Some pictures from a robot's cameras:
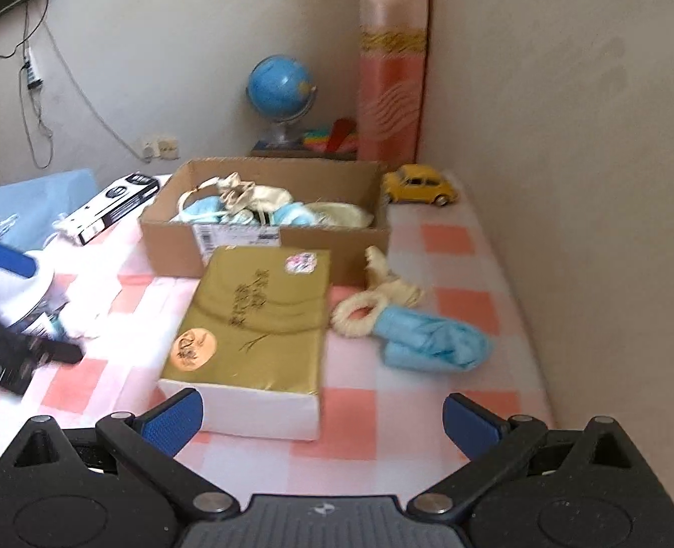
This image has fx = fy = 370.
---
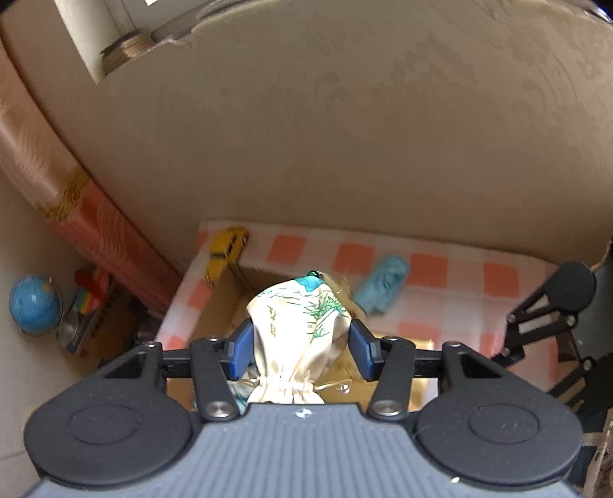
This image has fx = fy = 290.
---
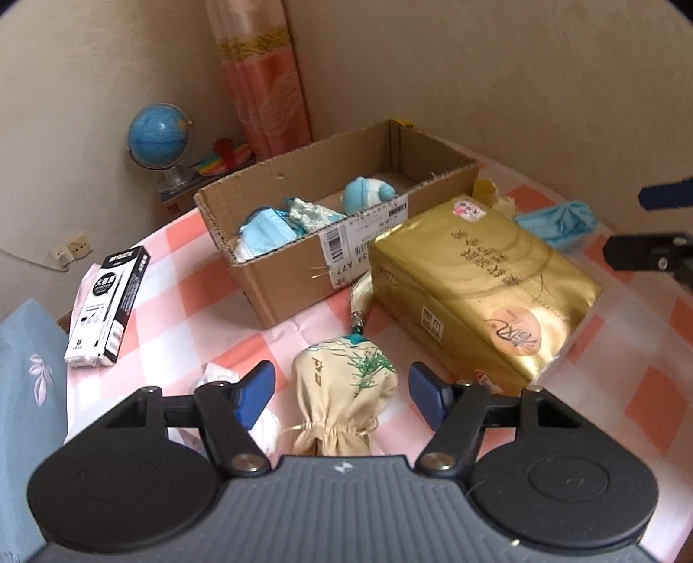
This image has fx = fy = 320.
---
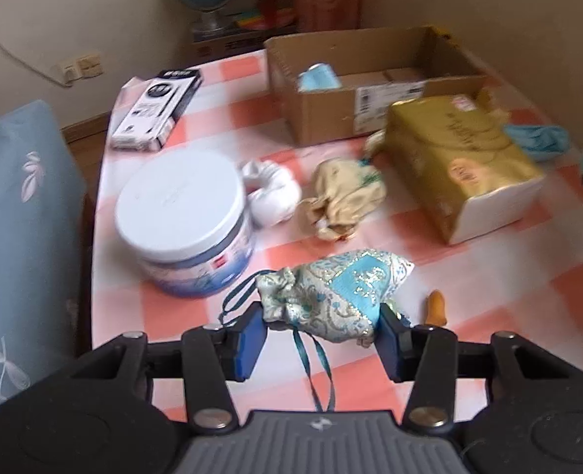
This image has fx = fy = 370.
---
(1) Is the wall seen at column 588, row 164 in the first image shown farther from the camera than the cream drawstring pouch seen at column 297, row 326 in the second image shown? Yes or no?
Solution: yes
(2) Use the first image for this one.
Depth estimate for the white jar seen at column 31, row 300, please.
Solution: 23.6cm
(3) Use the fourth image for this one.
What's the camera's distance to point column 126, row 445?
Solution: 5.1cm
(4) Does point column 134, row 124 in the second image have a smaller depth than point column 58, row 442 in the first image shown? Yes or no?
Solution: no
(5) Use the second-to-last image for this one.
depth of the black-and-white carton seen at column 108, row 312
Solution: 26.1cm
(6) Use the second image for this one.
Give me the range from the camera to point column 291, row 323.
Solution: 14.5cm
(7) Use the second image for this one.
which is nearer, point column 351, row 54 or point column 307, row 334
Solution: point column 307, row 334
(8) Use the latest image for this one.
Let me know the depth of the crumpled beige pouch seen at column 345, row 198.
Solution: 29.2cm
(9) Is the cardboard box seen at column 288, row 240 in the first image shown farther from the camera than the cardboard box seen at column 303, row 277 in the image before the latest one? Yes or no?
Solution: yes
